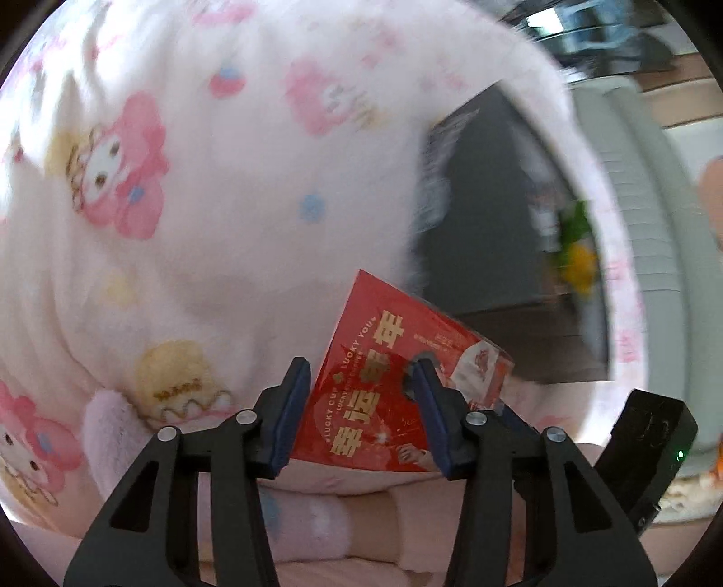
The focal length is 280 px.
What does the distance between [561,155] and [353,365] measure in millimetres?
568

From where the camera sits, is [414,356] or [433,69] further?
[433,69]

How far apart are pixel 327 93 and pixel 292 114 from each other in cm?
4.0

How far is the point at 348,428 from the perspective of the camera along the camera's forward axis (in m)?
0.12

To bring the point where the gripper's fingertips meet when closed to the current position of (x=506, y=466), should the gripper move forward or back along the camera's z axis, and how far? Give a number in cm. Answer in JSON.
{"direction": "back", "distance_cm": 7.7}

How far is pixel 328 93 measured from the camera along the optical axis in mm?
156

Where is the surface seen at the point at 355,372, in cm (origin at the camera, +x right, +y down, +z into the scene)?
(-0.2, 3.2, 11.8)

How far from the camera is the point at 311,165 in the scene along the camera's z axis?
14.4 centimetres

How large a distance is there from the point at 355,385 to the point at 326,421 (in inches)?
0.81

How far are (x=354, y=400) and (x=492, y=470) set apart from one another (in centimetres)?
7.3

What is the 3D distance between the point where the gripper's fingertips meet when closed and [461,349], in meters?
0.05

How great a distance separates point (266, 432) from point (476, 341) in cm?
11.7

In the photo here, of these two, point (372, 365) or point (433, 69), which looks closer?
point (372, 365)

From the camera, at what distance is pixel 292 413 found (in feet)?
0.28

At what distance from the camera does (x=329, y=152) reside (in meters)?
0.15

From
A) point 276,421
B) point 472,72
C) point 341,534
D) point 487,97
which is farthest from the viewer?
point 472,72

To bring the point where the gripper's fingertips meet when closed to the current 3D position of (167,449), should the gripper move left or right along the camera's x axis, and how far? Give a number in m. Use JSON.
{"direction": "left", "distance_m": 0.055}

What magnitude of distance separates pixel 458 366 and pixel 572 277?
22.2 cm

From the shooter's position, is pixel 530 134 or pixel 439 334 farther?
pixel 530 134

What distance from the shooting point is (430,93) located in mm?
230

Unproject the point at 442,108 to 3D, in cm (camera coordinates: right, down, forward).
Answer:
(8.7, -20.1, 23.6)

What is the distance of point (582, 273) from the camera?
240 millimetres

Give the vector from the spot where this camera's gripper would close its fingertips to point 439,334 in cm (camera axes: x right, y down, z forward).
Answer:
(4.0, -1.7, 0.4)

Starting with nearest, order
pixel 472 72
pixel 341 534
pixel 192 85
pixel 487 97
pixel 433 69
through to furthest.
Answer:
pixel 192 85
pixel 341 534
pixel 487 97
pixel 433 69
pixel 472 72

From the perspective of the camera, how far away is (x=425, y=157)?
206 millimetres

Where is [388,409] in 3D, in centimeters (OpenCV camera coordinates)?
(1.4, 5.2, 12.2)

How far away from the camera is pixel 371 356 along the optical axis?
0.398ft
